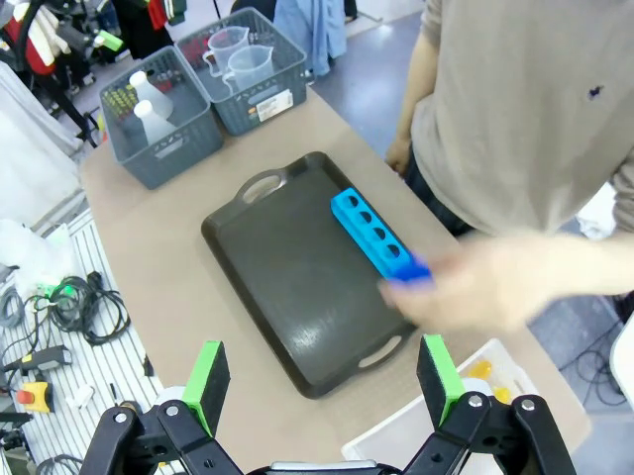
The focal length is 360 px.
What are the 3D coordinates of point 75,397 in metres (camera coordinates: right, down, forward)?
(-0.578, 0.367, 0.666)

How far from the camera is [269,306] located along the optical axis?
617mm

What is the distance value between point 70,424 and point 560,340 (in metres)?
1.847

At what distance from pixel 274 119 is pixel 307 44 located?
119.6 cm

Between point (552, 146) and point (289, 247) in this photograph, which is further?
point (289, 247)

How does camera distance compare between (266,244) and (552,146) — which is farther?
(266,244)

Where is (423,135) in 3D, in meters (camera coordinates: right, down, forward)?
(0.195, -0.201, 0.627)

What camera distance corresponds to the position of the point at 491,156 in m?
0.489

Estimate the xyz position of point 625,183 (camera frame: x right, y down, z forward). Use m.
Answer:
(0.365, -0.071, 0.311)

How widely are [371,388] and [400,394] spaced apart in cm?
4.9

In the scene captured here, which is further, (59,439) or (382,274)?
(59,439)

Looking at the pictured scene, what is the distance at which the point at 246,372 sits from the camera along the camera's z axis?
1.904 feet

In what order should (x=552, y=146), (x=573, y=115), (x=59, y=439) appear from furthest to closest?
1. (x=59, y=439)
2. (x=552, y=146)
3. (x=573, y=115)

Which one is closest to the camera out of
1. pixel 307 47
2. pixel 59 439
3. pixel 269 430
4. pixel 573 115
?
pixel 573 115

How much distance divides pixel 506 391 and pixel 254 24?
1000mm

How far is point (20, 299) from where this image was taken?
31.21 inches

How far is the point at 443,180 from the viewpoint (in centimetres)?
62.0

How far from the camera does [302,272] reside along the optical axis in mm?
636

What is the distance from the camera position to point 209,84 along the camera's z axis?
840 millimetres

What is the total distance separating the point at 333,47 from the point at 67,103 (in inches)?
64.04

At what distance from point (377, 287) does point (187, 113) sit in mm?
612

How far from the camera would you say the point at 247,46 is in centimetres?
75.6

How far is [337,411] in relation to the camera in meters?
0.545
